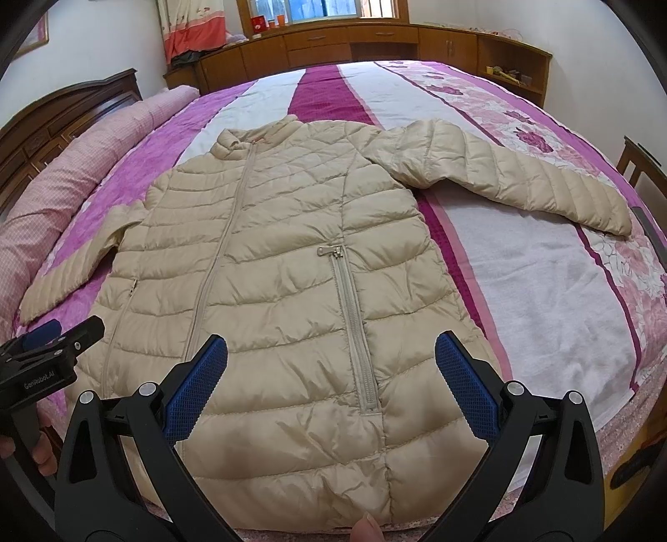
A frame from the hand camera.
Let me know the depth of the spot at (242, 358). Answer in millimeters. 163 mm
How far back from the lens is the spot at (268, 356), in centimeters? 16.4 cm
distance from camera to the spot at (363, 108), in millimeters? 493 mm
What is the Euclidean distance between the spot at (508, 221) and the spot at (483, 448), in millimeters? 242 mm
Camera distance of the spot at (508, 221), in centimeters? 23.7 cm
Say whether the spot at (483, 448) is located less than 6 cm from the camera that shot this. no
